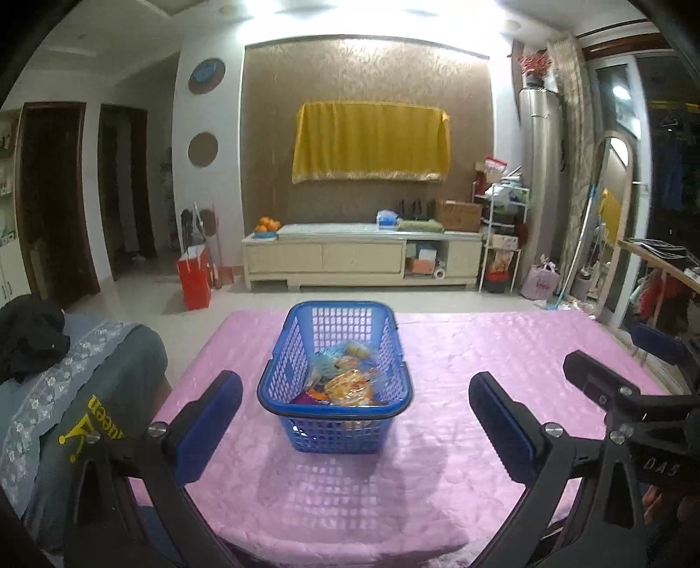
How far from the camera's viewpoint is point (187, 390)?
0.414 m

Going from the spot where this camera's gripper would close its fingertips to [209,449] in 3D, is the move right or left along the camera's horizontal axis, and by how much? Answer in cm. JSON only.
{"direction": "left", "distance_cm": 5.1}

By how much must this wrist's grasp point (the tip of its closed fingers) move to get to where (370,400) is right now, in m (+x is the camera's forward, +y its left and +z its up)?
(0.227, -0.023, -0.118)

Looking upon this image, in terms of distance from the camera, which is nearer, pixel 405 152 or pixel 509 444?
pixel 509 444

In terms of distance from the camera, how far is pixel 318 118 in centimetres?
162.3

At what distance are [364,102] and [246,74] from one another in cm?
101.7

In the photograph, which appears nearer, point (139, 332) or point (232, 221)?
point (139, 332)

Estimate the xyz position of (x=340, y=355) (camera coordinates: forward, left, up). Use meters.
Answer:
(0.442, 0.023, -0.106)

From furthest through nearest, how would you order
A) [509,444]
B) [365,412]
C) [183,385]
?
[183,385] > [365,412] > [509,444]

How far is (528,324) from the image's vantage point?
63.4 centimetres

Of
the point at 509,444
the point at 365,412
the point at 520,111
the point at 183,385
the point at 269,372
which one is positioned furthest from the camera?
the point at 520,111

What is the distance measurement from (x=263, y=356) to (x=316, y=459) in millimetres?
275

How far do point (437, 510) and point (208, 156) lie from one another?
7.829 ft

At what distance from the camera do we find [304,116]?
1609mm

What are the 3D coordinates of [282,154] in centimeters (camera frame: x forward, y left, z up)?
(179.9, 54.9, 105.1)

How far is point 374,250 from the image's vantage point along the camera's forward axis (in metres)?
1.765

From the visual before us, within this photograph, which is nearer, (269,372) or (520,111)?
(269,372)

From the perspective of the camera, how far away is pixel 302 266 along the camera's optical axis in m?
1.795

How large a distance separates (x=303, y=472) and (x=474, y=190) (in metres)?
2.177

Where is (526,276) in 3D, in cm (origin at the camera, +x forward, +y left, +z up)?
(175.9, -132.3, 12.5)

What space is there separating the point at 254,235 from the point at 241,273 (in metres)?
0.463

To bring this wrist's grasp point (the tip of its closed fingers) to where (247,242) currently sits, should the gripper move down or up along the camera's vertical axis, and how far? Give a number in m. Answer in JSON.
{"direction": "up", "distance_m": 0.377}

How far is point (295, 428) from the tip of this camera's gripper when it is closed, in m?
0.219

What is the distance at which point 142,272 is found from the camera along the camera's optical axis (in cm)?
229.3

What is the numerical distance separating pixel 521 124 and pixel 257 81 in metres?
2.132

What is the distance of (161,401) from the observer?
1.952ft

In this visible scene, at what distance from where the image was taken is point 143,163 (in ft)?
7.506
